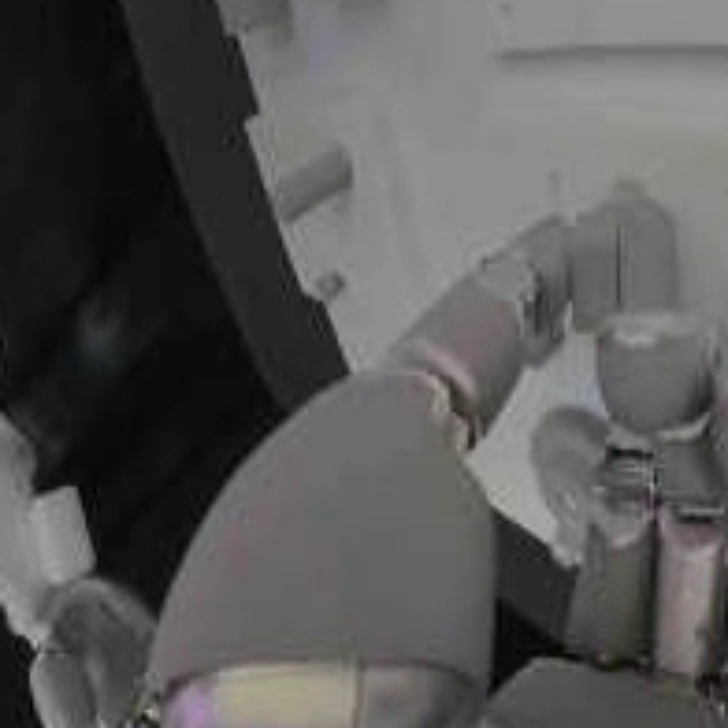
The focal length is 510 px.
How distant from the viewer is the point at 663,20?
0.092m

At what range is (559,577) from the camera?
1.016 ft

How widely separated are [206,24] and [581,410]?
0.329 m

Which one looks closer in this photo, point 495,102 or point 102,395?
point 495,102

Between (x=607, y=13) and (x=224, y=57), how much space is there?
296 mm

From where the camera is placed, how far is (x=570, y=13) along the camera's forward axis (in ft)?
0.367

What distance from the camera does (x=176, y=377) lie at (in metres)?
1.336

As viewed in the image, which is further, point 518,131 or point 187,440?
point 187,440

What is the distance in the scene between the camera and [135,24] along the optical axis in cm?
48.8

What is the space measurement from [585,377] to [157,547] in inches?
54.89

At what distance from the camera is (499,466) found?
28.6cm

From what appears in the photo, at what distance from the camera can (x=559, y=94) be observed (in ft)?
0.442

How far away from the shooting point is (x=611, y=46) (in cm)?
11.3

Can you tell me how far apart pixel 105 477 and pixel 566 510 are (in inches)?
55.35

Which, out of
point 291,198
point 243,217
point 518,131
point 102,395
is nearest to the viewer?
point 518,131

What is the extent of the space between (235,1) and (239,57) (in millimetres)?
100

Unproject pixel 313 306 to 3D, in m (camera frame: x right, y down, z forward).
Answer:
(-0.041, -0.036, 0.415)

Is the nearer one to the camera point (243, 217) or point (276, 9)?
point (276, 9)

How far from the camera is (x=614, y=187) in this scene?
0.126 metres

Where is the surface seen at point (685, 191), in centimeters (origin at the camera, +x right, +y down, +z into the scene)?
(7.9, -3.7, 10.7)

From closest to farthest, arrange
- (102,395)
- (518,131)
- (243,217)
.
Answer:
(518,131) → (243,217) → (102,395)

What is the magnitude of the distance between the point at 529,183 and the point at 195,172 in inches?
18.57

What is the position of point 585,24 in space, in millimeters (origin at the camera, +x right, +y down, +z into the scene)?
(51, -71, 109)
